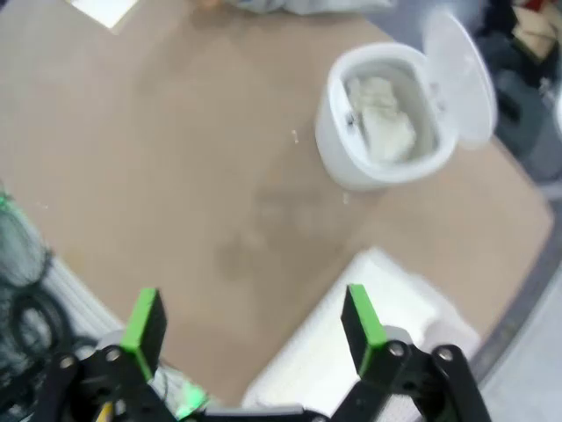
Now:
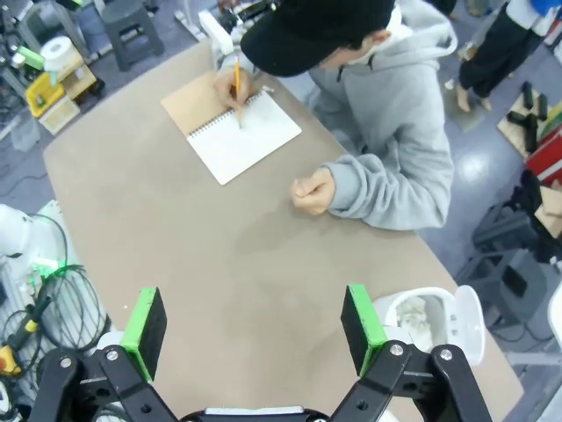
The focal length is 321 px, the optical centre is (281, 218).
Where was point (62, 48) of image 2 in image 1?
out of view
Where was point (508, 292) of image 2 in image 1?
[502, 116]
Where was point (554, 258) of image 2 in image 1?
[545, 79]
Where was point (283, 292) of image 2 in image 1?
[201, 118]
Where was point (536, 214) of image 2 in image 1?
[513, 32]
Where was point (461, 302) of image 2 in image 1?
[437, 56]
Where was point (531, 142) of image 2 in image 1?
out of view
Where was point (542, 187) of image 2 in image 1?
[516, 7]
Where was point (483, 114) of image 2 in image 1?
out of view
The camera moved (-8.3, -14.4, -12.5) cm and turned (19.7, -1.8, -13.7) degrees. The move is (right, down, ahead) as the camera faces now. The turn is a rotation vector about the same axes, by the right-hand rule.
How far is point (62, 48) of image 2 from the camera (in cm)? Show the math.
Match in image 1: out of view, so can't triangulate
Estimated depth ≈ 136.0 cm
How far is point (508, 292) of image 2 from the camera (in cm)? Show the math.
Match in image 1: (502, 116)
Lens distortion: too large to triangulate
Estimated depth ≈ 103.8 cm
